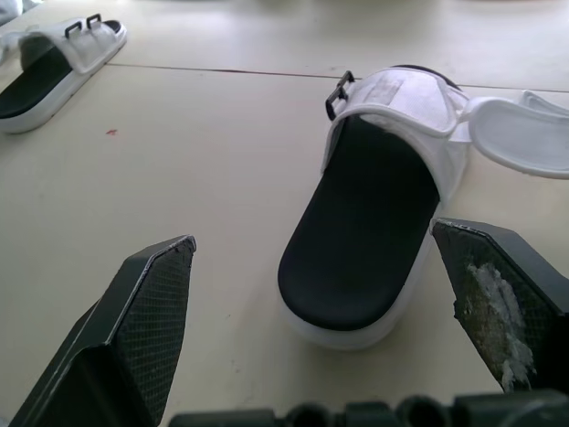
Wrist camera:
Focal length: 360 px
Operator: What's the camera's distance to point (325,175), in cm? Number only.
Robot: 22.9
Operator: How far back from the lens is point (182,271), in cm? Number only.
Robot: 9.4
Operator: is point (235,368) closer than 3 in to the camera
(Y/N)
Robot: N
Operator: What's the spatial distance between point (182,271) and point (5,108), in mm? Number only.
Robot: 455
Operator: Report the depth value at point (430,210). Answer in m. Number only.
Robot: 0.198
